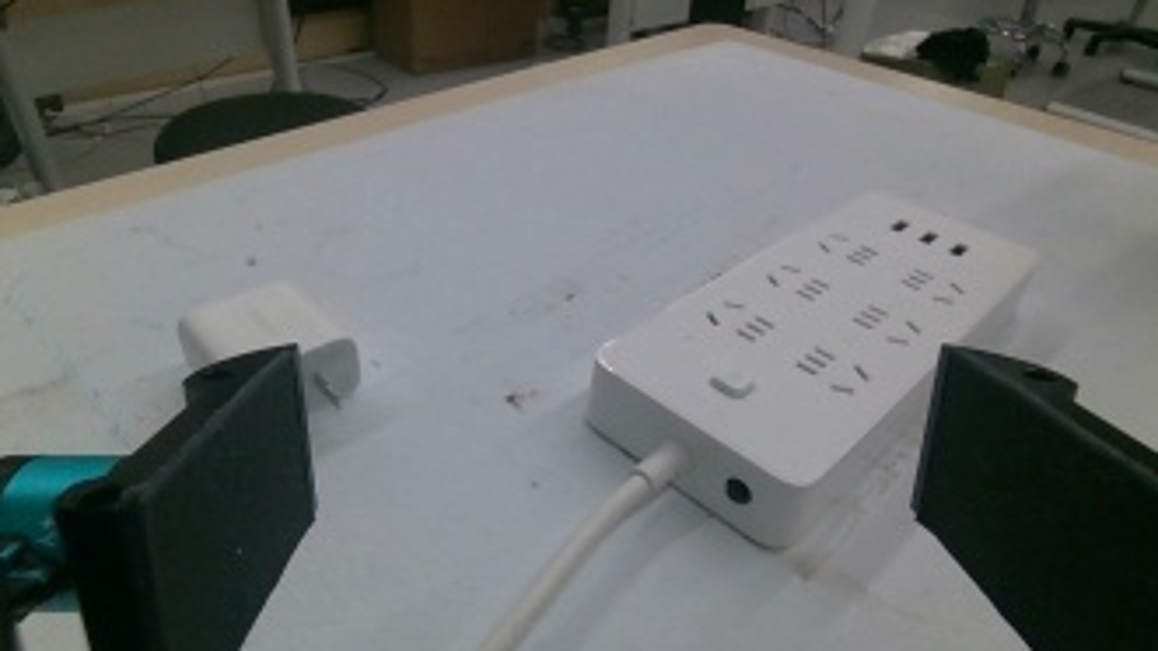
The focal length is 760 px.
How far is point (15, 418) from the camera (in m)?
0.266
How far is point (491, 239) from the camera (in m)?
0.381
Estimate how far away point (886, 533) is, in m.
0.247
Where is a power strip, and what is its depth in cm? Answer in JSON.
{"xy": [774, 369], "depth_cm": 26.2}
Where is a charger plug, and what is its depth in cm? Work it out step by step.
Pixel: (264, 316)
Endpoints: (190, 311), (357, 362)
Size in pixels = sqrt((357 - 190)^2 + (362 - 311)^2) = 175 px
Physical size: about 6.4 cm
Distance = focal length * physical size / size in pixels = 760 * 6.4 / 175 = 27.8 cm
